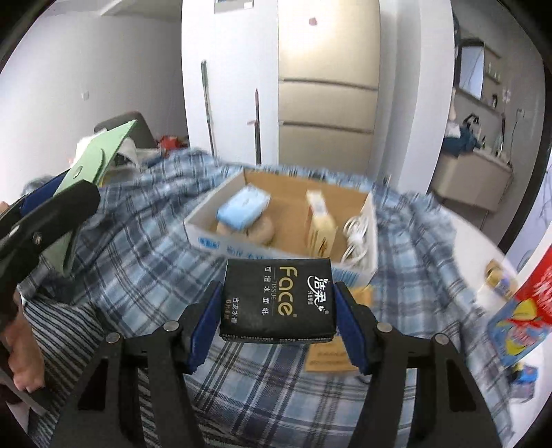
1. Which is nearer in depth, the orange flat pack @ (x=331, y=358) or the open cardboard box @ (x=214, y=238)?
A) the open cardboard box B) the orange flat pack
B)
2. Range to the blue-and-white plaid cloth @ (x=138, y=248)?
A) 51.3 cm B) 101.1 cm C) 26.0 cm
C)
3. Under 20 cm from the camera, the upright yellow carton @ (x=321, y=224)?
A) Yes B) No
B)
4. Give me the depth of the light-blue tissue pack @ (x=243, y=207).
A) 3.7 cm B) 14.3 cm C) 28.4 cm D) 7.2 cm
C)
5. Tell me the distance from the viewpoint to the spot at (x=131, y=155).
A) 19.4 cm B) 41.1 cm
B)
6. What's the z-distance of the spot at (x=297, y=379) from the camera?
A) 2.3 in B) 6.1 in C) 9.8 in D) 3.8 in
B)
